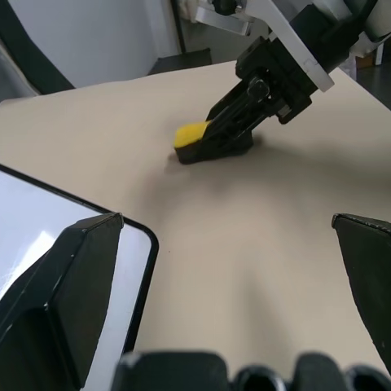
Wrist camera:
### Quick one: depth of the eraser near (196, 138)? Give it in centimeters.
28 cm.

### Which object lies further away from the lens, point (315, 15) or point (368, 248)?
Point (315, 15).

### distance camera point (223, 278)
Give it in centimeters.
18 cm.

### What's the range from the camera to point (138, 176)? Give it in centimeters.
29 cm.

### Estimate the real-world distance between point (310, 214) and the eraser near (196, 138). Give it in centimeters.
12 cm.

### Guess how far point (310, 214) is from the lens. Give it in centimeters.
21 cm.

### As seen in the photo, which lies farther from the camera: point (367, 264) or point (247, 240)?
Point (247, 240).

